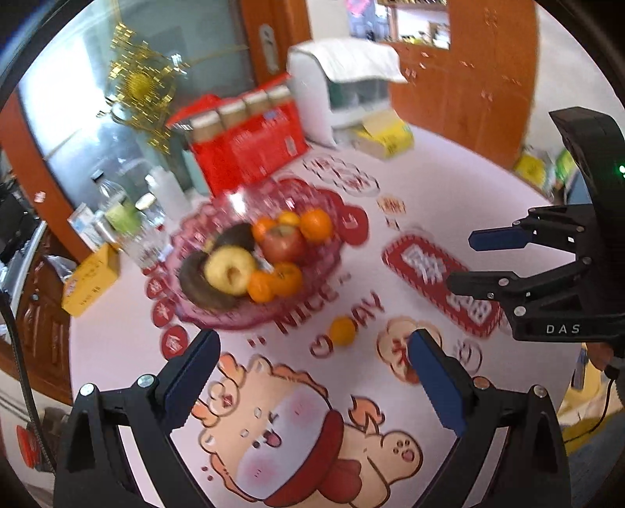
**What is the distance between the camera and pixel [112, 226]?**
about 0.413 metres

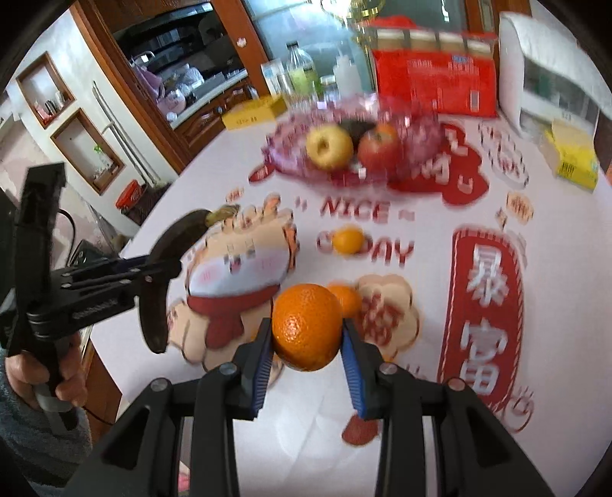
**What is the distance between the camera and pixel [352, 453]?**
about 0.156 metres

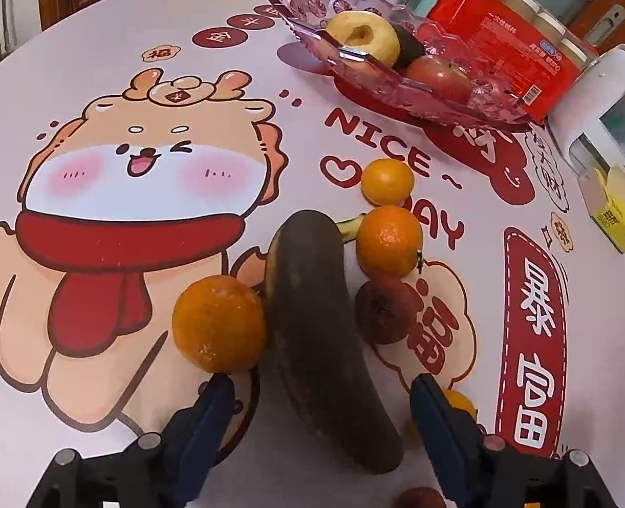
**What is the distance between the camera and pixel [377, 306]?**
about 0.141 metres

